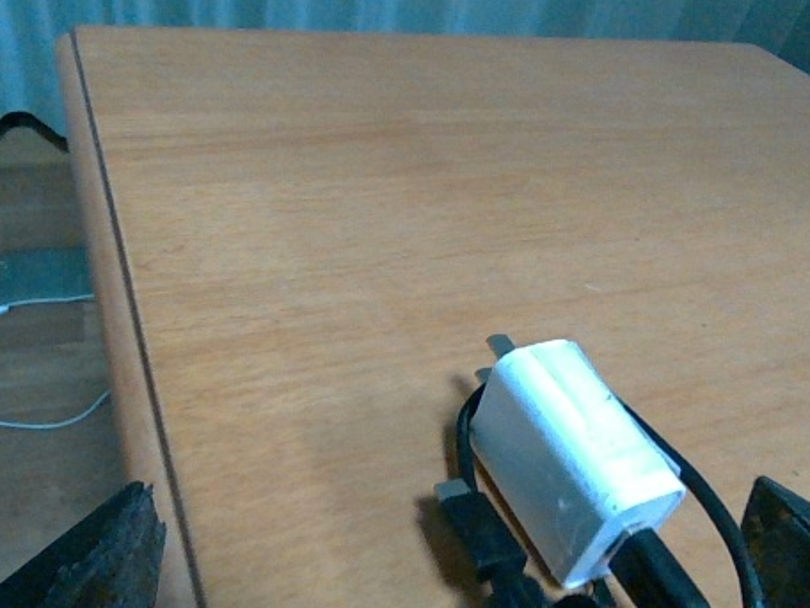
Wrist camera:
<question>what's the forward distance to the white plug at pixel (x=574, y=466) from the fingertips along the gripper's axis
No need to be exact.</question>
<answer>Approximately 0.05 m</answer>
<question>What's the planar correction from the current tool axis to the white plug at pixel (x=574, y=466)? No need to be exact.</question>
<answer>Right 0.04 m, down 0.03 m</answer>
